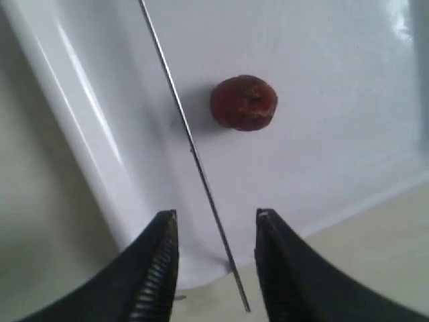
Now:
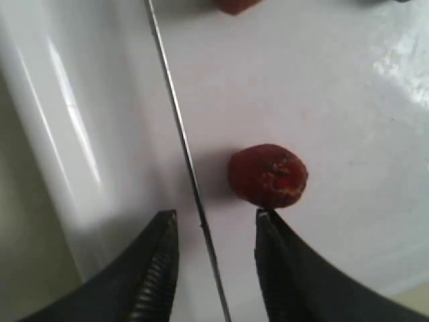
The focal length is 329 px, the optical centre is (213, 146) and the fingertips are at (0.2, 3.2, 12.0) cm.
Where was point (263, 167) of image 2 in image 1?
[238, 94]
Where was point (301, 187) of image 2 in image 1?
[271, 109]
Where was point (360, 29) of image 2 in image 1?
out of view
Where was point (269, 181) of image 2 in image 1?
[243, 105]
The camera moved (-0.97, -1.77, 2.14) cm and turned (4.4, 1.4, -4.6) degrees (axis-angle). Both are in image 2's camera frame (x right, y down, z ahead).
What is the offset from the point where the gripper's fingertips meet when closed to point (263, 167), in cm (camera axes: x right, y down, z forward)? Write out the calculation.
Match in image 1: (238, 94)
Lens distortion: small
Without the rotation = (238, 94) rotated by (-4.4, -1.4, 4.6) degrees = (233, 121)
Disparity in y = 121 - 167 = -46 px
Pixels from centre = 121 - 146 = -25 px
Depth = (focal length * move down - pixels from centre * move ahead) / disparity = (329 * (-1.77) - (-25) * 2.14) / (-46) = (-582.33 - (-53.5)) / (-46) = -528.83 / (-46) = 11.5 cm
Right of the camera = (x - centre x) * depth / focal length = (263 - 213) * 11.5 / 329 = 1.7 cm
Down from the camera = (y - centre y) * depth / focal length = (167 - 146) * 11.5 / 329 = 0.7 cm
Offset = (right, down, depth) - fingertips = (1.7, 0.7, 11.5) - (0.2, 3.2, 12.0) = (1.5, -2.5, -0.5) cm
If I closed now, would that point be between the fingertips? no
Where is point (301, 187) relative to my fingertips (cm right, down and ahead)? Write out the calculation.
Match in image 1: (271, 109)
Lens distortion: small
Without the rotation = (271, 109) rotated by (-4.4, -1.4, 4.6) degrees = (264, 139)
Disparity in y = 139 - 187 = -48 px
Pixels from centre = 139 - 146 = -7 px
Depth = (focal length * move down - pixels from centre * move ahead) / disparity = (329 * (-1.77) - (-7) * 2.14) / (-48) = (-582.33 - (-14.98)) / (-48) = -567.35 / (-48) = 11.8 cm
Right of the camera = (x - centre x) * depth / focal length = (301 - 213) * 11.8 / 329 = 3.2 cm
Down from the camera = (y - centre y) * depth / focal length = (187 - 146) * 11.8 / 329 = 1.5 cm
Offset = (right, down, depth) - fingertips = (3.2, 1.5, 11.8) - (0.2, 3.2, 12.0) = (3.0, -1.7, -0.2) cm
If I closed now, would that point be between the fingertips? maybe
